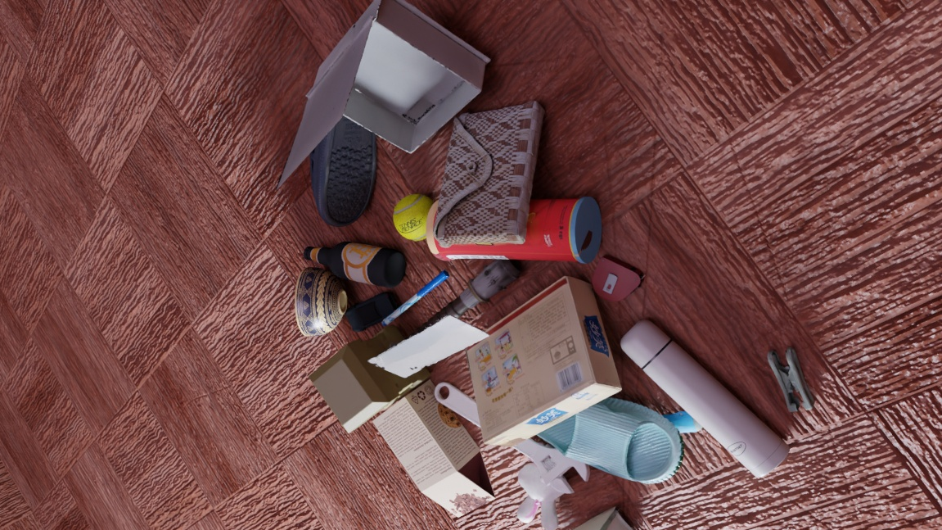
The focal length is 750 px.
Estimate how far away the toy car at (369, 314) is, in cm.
120.5
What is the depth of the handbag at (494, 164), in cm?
93.6
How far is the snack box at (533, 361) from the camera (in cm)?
98.9
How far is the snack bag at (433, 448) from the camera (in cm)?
119.2
